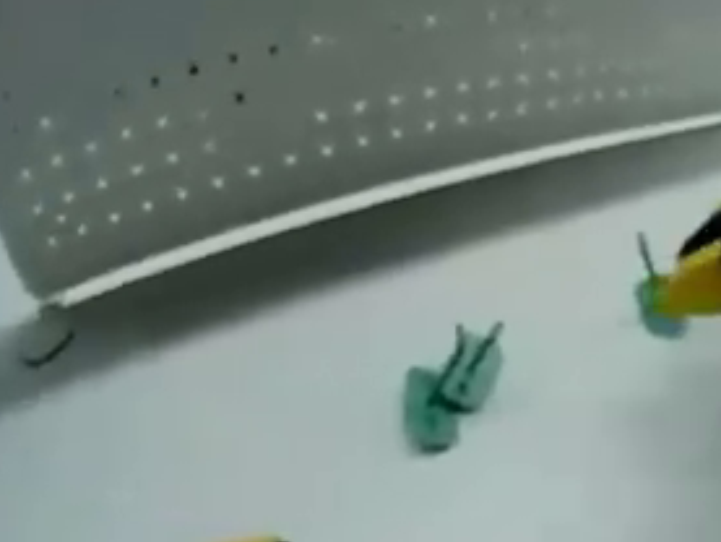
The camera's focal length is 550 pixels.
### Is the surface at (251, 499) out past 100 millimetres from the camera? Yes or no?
Yes

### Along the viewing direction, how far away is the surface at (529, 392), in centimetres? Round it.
Roughly 25 centimetres

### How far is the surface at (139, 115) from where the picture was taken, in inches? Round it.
Roughly 13 inches

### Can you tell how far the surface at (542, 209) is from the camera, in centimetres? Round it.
Roughly 37 centimetres

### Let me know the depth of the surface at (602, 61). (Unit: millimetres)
Roughly 397 millimetres

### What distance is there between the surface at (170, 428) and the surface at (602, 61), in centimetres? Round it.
Roughly 40 centimetres

